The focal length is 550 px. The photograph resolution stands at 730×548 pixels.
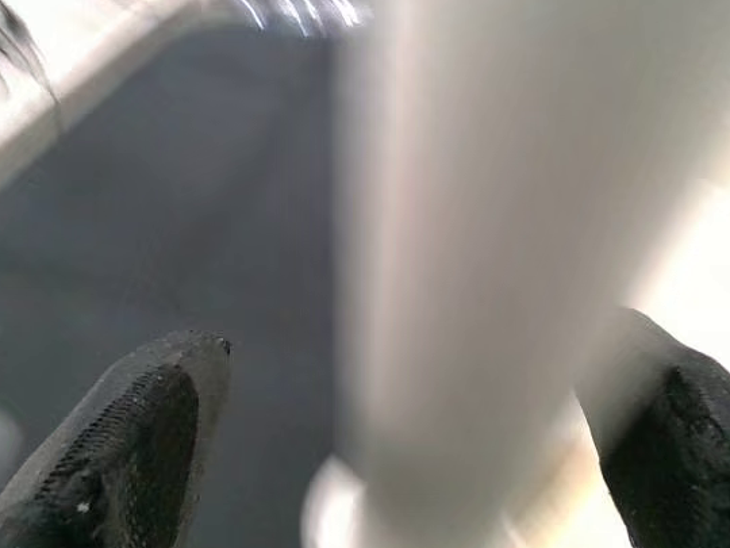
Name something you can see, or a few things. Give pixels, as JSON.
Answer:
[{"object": "white leg", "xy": [490, 274]}]

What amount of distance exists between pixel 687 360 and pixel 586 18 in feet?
0.154

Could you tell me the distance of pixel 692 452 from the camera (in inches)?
2.75

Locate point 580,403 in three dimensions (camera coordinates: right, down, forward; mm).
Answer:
(35, 21, 89)

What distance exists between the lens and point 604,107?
6.5cm

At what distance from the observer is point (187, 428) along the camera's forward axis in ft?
0.257

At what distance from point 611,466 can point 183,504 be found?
0.065m

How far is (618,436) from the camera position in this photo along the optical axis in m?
0.083

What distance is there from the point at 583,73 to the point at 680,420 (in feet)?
0.149

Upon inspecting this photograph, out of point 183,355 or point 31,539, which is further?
point 183,355

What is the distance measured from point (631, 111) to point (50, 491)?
79 mm

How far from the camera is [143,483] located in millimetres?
67

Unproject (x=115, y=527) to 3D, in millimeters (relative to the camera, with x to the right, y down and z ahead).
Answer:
(-29, 29, 63)

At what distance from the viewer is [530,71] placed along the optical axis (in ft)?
0.216

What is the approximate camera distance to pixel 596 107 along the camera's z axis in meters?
0.065

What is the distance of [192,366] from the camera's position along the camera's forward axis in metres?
0.082
